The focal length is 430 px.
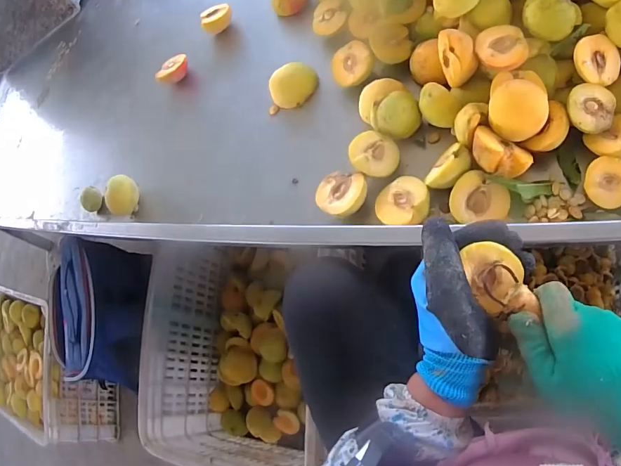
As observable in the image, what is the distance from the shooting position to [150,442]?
2.240 feet

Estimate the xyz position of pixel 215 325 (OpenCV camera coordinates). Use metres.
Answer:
(-0.209, 0.192, 0.891)

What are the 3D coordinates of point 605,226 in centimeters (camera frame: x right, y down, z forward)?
(28.5, -0.2, 35.3)

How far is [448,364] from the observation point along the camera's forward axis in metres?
0.303

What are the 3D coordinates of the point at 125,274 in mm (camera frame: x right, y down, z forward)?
(-356, 81, 761)

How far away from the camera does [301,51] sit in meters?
0.663

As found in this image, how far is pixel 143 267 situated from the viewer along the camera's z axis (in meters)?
0.792

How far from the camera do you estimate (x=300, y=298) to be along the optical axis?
1.533 feet

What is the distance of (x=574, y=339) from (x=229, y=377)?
2.452 ft

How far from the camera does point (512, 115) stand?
1.365 ft

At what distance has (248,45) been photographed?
28.65 inches

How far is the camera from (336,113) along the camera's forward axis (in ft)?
1.917

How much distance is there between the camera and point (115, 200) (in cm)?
66.8
